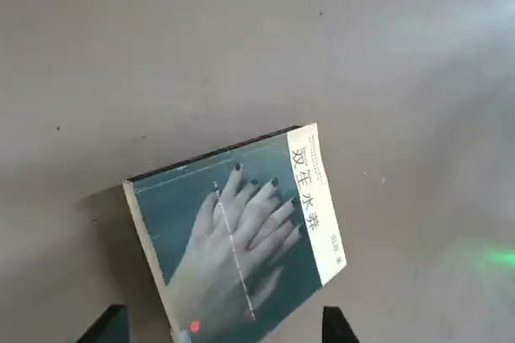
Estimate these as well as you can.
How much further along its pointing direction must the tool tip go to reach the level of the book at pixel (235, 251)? 11.2 cm
